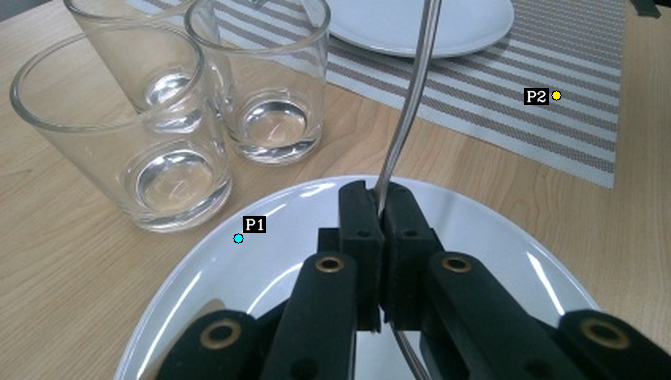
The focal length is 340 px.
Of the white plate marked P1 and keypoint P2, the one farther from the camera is keypoint P2.
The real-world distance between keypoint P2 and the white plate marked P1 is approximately 10.6 inches.
